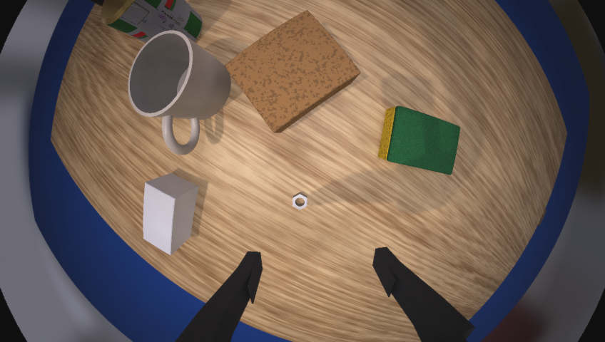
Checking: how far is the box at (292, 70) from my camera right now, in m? 0.158 m
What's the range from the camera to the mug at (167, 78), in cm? 17.6 cm
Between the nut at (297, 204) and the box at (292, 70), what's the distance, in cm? 14.0 cm
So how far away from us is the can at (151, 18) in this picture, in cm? 10.9 cm
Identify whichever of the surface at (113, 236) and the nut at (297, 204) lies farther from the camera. The surface at (113, 236)
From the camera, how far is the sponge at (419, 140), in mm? 179 mm
